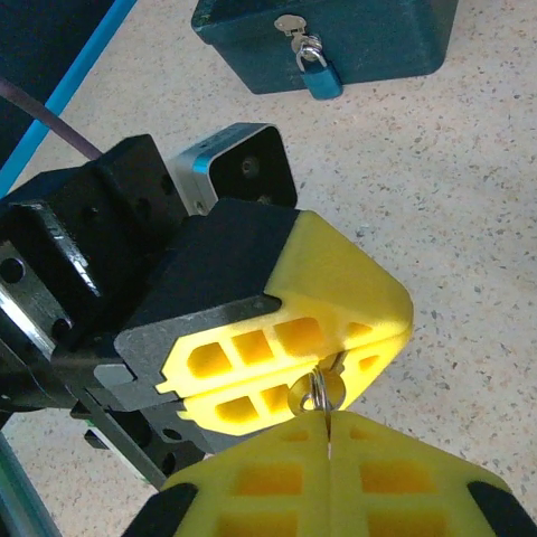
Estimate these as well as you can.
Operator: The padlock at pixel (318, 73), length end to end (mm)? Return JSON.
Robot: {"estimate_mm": 43}
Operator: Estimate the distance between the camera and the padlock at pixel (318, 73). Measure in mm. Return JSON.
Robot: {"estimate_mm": 313}
